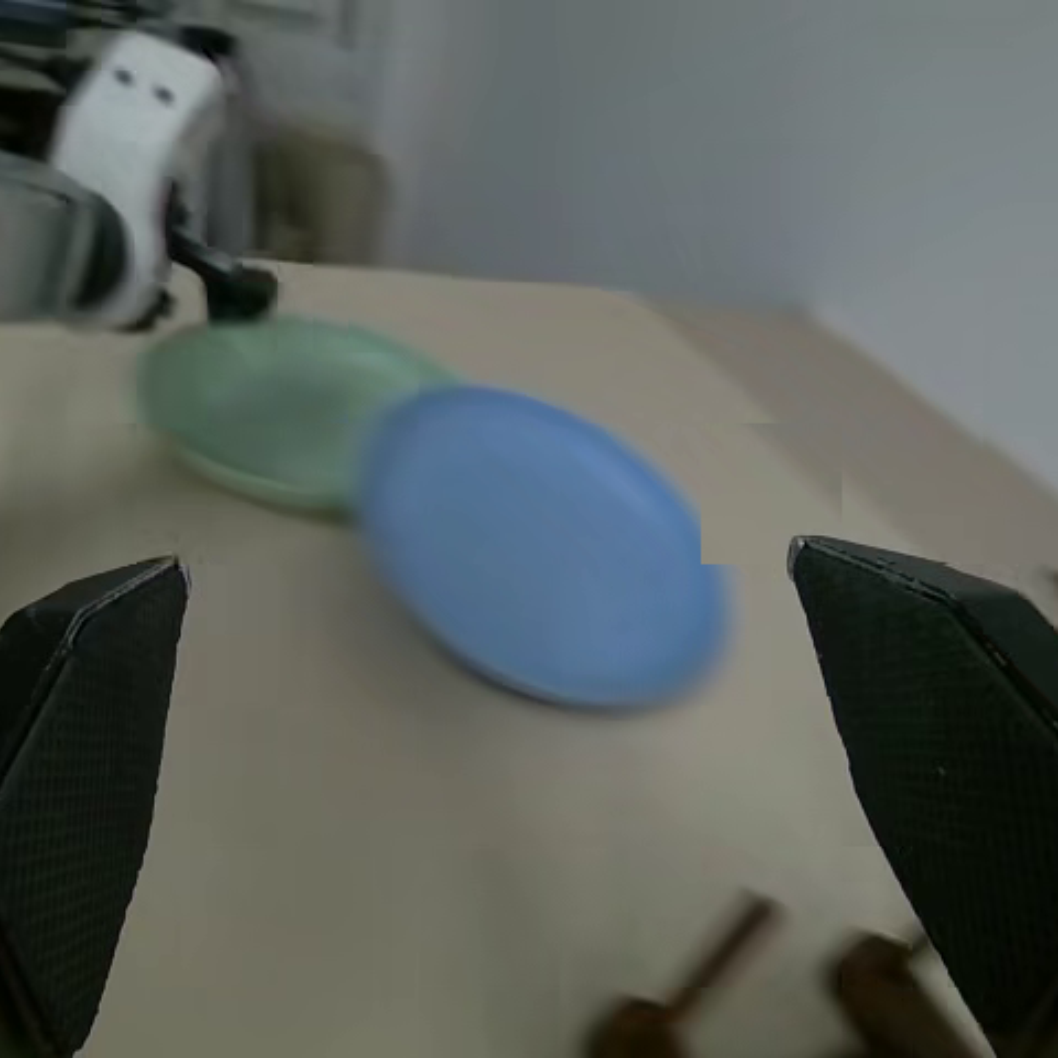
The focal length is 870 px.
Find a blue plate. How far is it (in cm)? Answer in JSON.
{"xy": [578, 516], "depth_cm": 46.1}
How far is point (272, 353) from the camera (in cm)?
53.7
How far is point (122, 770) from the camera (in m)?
0.079
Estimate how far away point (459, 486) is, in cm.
44.5
